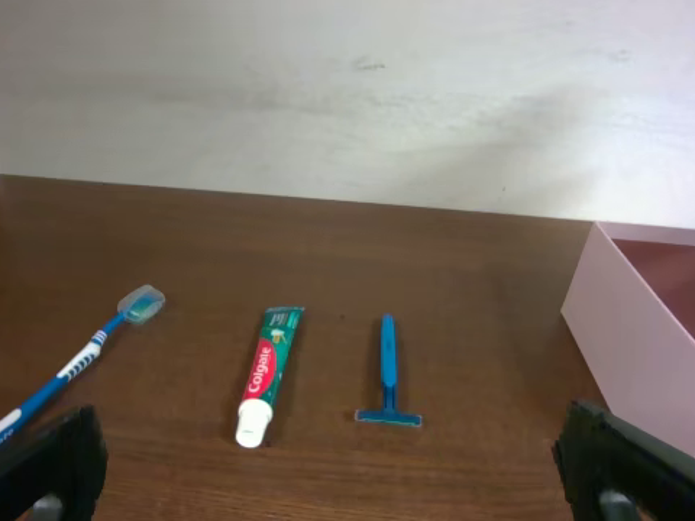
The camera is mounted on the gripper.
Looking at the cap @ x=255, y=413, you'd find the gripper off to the right in this shot.
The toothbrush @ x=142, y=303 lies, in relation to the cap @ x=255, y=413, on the left side of it in the image.
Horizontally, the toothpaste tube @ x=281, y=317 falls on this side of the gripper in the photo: left
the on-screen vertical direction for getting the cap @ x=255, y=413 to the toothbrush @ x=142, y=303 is up
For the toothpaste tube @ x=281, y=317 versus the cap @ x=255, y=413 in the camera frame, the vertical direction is up.
